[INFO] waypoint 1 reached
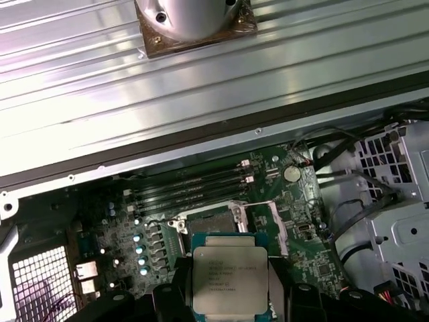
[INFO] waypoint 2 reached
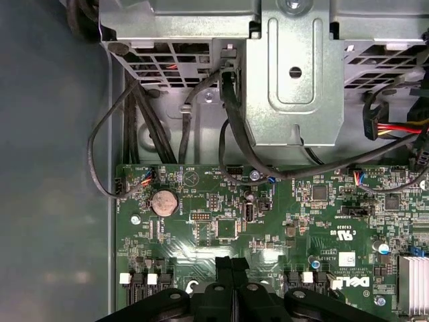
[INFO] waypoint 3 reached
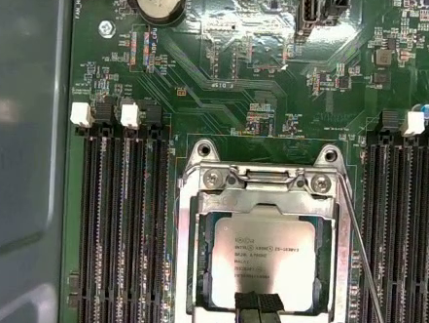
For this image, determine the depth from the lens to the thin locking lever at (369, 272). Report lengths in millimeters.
164mm.
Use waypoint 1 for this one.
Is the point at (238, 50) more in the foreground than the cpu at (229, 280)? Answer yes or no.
No.
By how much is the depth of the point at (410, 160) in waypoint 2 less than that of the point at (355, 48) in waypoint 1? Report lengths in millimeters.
159mm.
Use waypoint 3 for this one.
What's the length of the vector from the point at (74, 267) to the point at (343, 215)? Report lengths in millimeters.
122mm.
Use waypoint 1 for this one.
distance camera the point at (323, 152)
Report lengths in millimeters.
350mm.
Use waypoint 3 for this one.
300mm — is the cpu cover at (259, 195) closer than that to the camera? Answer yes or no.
Yes.
